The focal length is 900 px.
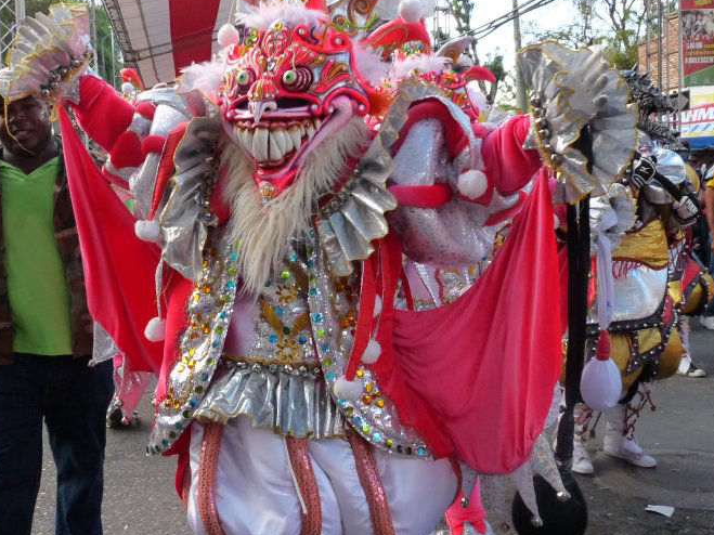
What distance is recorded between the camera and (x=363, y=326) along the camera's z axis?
2.19 metres

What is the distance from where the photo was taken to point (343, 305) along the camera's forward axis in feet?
7.43

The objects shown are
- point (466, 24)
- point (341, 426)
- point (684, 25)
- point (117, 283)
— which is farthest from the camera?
point (466, 24)

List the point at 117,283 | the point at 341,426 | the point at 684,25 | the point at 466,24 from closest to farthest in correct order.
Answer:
the point at 341,426 → the point at 117,283 → the point at 684,25 → the point at 466,24

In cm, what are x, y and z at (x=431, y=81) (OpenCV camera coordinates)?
(20, -51, 245)

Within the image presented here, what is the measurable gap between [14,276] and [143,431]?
10.2 ft

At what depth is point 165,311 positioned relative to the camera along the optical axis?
8.50 ft

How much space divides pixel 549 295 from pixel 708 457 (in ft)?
10.5

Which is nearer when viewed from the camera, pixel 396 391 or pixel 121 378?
pixel 396 391

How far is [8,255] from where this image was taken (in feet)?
9.57

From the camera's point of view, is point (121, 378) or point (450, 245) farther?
point (121, 378)

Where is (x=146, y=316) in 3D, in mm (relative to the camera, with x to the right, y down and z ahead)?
(-653, 153, 2777)

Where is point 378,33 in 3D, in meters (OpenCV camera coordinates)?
(0.06, -0.66, 2.51)

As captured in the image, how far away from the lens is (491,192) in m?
2.27

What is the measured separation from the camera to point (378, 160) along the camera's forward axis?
7.26 ft

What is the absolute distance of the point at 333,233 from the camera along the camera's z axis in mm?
2229

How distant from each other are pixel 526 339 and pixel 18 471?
1.67m

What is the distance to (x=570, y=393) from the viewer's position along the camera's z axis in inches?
90.3

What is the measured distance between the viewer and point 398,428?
7.30 ft

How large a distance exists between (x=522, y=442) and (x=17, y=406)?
1.62m

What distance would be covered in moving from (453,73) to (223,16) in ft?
36.9

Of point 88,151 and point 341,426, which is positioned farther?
point 88,151

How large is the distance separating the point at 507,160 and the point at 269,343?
0.74 meters
